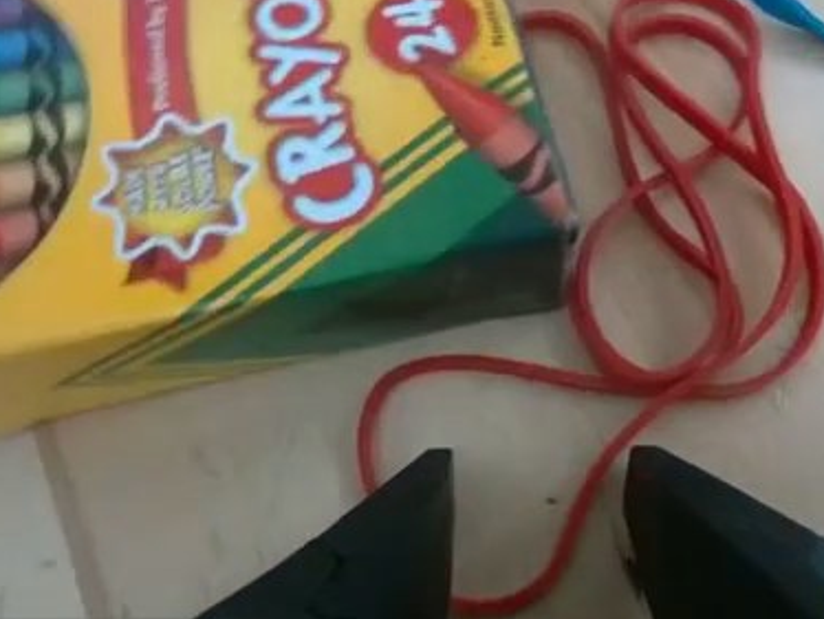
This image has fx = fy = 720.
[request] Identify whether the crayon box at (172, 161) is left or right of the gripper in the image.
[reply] Left!
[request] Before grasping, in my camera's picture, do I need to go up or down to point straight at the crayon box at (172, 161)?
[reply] Move up in the image.
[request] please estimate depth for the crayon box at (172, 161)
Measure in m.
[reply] It's 0.098 meters away.
